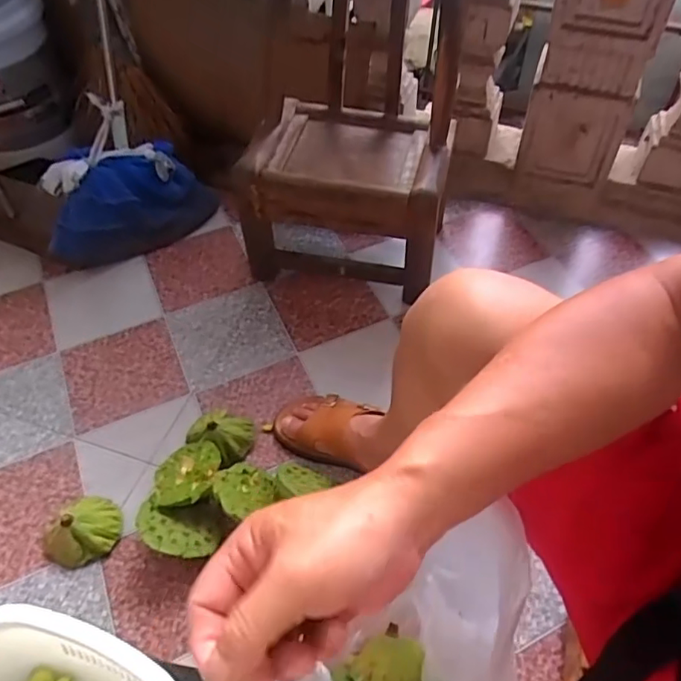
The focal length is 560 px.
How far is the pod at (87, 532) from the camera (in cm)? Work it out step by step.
Edge pixels: (43, 534), (122, 534)
Real size ~ 11.1 cm
Size in pixels = 122 - 43 = 79 px
Depth = focal length * real size / size in pixels = 560 * 11.1 / 79 = 78.7 cm
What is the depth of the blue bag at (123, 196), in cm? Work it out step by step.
Edge pixels: (48, 250), (216, 194)
Real size ~ 35.5 cm
Size in pixels = sqrt((216 - 48)**2 + (250 - 194)**2) = 177 px
Depth = focal length * real size / size in pixels = 560 * 35.5 / 177 = 112.3 cm
